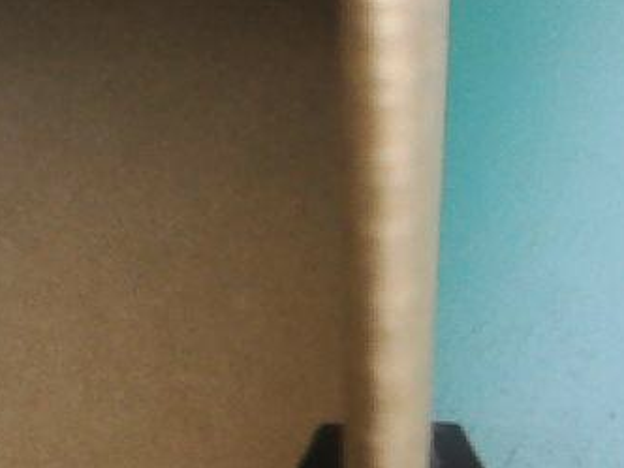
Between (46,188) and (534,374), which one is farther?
(534,374)

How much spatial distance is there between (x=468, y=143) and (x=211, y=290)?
28.7 cm

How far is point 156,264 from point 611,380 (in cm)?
25.1

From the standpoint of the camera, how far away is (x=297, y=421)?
0.549 ft

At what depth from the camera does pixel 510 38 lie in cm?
45.8

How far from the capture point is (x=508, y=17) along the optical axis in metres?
0.46

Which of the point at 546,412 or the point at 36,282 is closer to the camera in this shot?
the point at 36,282

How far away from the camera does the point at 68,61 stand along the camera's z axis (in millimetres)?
167

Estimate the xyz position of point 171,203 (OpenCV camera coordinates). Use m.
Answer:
(-0.025, -0.005, 0.167)

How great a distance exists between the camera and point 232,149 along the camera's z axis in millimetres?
164

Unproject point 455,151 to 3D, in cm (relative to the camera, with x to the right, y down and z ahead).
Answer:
(6.8, -3.9, 43.5)

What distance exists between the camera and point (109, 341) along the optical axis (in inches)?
6.74

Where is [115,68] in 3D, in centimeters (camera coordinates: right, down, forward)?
(-3.4, -2.9, 16.6)

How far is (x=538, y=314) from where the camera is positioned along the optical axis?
0.38 metres

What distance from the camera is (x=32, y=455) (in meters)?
0.18

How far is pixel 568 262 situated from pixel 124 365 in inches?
10.26

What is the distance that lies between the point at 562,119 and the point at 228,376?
0.30 m

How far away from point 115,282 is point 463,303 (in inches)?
9.72

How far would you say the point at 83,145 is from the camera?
16.8cm
